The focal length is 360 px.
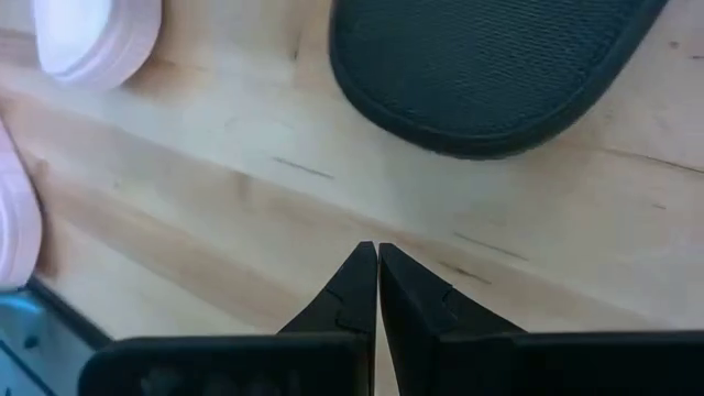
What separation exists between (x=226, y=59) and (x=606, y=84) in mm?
157

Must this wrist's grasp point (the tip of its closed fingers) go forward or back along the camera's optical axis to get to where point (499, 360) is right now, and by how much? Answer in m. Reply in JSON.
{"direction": "back", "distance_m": 0.067}

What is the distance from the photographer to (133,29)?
175 millimetres

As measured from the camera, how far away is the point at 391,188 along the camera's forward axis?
141 mm

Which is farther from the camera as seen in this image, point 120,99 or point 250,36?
point 120,99

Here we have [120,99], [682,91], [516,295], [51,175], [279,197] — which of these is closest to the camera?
[682,91]

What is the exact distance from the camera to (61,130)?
9.87 inches

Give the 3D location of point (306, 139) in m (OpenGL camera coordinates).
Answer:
(-0.019, 0.025, -0.157)

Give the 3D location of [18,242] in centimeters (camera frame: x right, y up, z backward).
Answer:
(-23.7, -3.2, -25.3)

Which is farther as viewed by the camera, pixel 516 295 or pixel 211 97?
pixel 211 97

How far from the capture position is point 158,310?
213mm

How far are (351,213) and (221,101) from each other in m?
0.090

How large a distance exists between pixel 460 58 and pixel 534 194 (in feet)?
0.165

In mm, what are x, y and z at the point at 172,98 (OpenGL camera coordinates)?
(-98, 54, -195)

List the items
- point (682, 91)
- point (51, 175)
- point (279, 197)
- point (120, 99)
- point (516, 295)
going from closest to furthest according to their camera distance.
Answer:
point (682, 91)
point (516, 295)
point (279, 197)
point (120, 99)
point (51, 175)

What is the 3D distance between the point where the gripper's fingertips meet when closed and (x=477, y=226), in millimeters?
40

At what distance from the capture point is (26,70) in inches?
10.52

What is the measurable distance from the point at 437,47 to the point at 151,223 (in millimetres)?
186

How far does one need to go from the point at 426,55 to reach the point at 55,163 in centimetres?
27.7

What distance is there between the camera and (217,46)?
177 mm

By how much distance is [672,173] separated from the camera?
0.331 feet

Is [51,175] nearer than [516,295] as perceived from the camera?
No

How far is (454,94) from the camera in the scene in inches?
4.53

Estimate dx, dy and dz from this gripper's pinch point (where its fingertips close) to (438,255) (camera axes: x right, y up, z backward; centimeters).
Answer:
(2.3, -0.3, -2.5)

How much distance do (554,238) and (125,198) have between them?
23.2cm

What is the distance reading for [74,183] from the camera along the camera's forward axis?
9.73 inches

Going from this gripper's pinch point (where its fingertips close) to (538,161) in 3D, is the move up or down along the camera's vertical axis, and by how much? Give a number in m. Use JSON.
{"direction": "up", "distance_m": 0.030}
